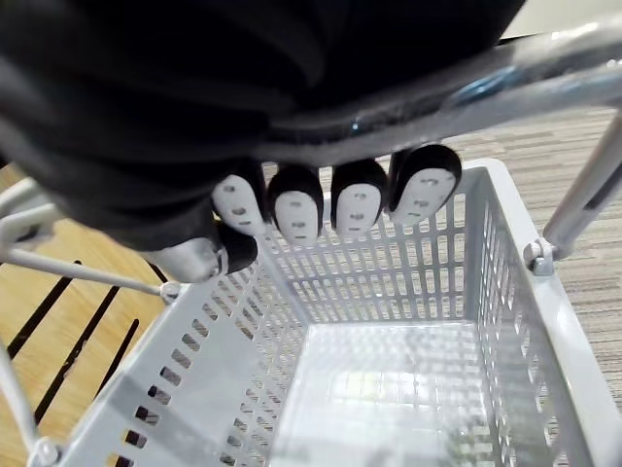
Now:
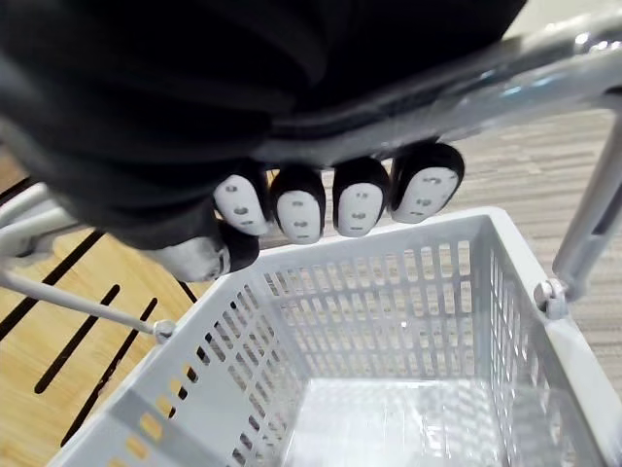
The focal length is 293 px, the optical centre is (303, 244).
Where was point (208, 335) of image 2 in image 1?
hidden
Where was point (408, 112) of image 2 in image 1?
on the gripper
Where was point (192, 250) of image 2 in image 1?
on the gripper
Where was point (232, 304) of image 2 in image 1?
hidden
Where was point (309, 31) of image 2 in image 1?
on the gripper
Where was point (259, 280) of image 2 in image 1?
hidden
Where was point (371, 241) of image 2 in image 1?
hidden
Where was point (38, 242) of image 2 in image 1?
on the gripper
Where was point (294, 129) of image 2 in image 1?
on the gripper
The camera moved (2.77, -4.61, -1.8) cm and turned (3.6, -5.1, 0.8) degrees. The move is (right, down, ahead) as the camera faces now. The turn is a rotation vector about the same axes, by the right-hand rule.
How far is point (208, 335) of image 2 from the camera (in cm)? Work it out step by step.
Same point in image 1: hidden, so can't triangulate
Estimated depth ≈ 27.0 cm
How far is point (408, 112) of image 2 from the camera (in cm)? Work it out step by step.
Same point in image 1: it moves with the camera, so can't triangulate
Estimated depth ≈ 6.6 cm
